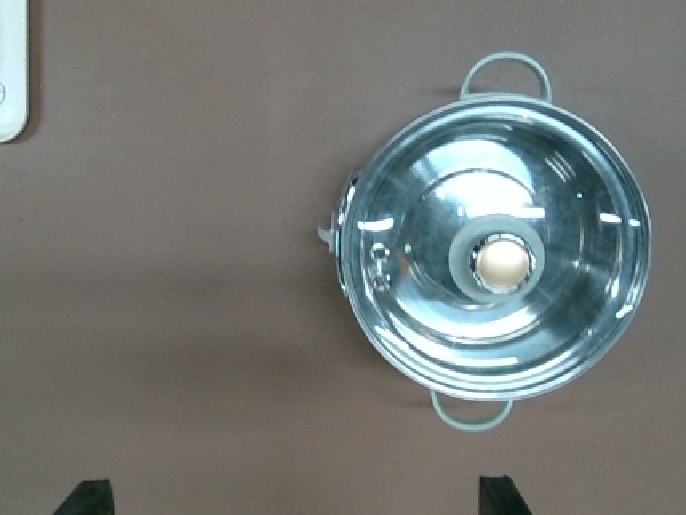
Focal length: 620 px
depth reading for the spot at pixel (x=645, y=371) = 0.621 metres.
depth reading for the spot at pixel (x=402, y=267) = 0.574 metres.
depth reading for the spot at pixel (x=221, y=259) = 0.644 metres.
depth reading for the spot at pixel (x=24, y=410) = 0.686 metres.
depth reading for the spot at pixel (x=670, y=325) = 0.613 metres.
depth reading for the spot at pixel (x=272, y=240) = 0.637 metres.
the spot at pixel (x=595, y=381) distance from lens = 0.627 metres.
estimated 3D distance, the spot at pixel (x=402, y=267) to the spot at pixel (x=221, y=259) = 0.194 metres.
